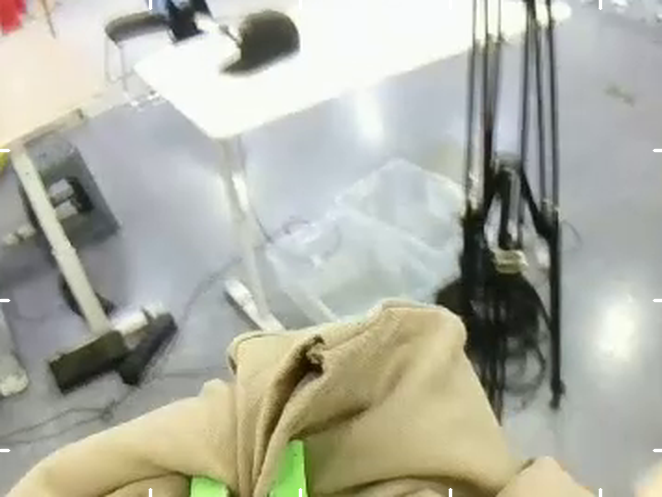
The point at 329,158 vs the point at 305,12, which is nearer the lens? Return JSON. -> {"estimate": "point at 305,12"}
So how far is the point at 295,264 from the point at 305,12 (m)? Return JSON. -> {"estimate_m": 0.87}
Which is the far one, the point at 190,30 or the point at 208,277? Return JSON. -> {"estimate": "point at 190,30"}
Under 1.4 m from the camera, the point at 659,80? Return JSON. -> {"estimate": false}
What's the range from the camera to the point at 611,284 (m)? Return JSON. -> {"estimate_m": 2.20}
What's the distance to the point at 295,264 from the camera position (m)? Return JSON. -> {"estimate_m": 2.38}
